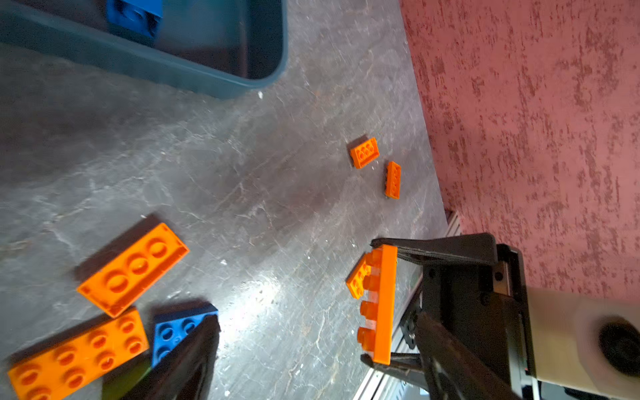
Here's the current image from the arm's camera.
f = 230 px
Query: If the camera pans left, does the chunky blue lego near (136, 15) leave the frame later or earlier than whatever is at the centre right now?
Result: Later
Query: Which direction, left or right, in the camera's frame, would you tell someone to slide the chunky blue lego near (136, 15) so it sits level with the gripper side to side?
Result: Right
